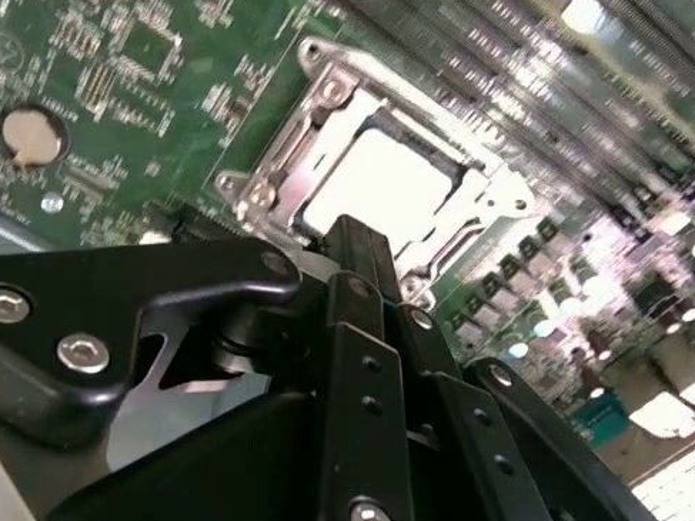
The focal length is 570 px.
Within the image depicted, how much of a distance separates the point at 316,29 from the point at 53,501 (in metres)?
0.161

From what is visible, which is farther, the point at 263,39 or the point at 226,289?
the point at 263,39

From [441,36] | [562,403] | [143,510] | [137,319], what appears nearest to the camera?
[143,510]

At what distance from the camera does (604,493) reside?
93mm

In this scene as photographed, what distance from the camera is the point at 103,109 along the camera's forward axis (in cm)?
19.5

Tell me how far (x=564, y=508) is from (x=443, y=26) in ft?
0.474

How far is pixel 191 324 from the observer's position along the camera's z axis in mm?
97

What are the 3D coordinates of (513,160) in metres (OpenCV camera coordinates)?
(0.058, -0.035, 0.207)

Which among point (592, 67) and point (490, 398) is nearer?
point (490, 398)

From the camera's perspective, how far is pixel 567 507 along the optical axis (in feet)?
0.307

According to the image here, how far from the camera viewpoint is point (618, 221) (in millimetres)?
212

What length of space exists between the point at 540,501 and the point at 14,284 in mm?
78

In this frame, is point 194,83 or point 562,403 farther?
point 562,403

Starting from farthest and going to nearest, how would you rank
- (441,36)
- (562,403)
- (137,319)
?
1. (562,403)
2. (441,36)
3. (137,319)

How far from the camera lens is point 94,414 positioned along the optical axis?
2.64 inches

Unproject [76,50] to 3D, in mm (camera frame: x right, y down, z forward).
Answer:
(-90, -70, 185)

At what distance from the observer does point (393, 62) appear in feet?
0.617

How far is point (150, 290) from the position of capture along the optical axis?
0.286ft

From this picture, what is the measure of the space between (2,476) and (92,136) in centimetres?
16.3

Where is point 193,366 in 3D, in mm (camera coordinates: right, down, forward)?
(-29, 20, 104)

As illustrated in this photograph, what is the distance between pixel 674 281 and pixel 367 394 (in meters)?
0.198

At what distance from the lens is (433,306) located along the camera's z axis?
240mm

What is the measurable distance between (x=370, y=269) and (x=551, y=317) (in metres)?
0.132
